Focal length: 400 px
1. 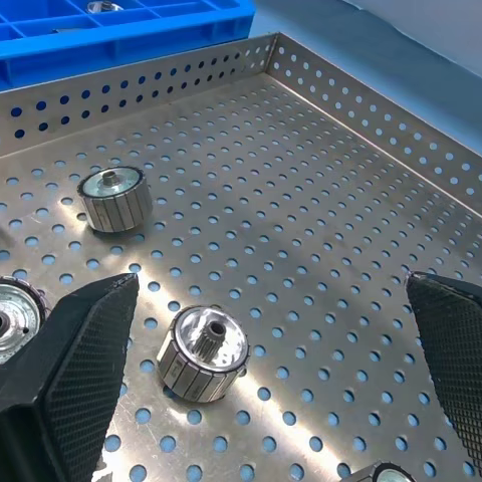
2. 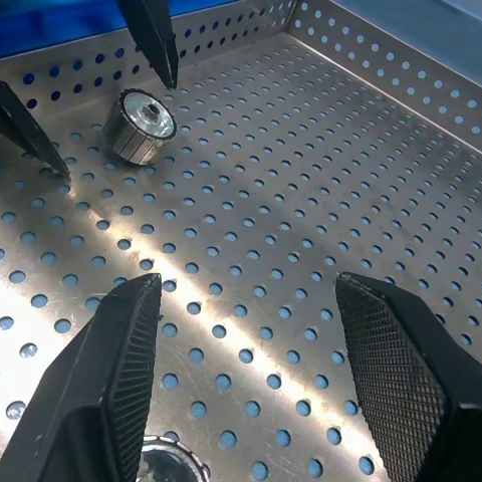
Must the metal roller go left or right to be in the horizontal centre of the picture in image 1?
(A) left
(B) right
(B) right

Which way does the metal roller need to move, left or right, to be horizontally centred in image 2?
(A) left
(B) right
(B) right

